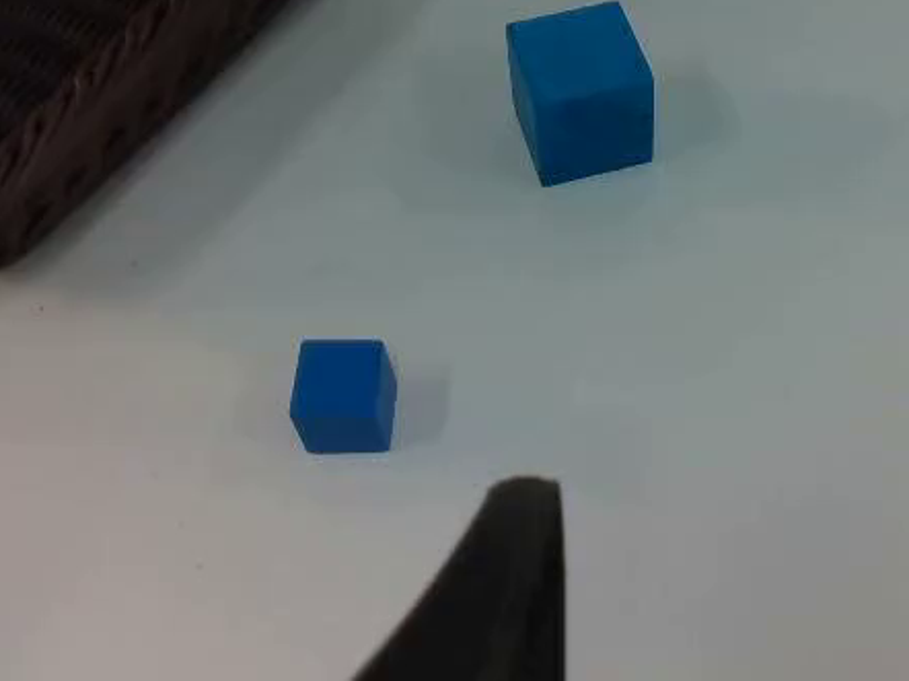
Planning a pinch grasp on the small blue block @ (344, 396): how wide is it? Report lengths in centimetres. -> 3.7 cm
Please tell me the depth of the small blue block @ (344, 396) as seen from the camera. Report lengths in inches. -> 16.7 in
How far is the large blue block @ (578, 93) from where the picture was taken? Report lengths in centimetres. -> 48.5 cm
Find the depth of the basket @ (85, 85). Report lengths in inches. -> 18.4 in
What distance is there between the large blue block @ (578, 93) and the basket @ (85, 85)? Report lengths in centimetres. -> 18.2 cm
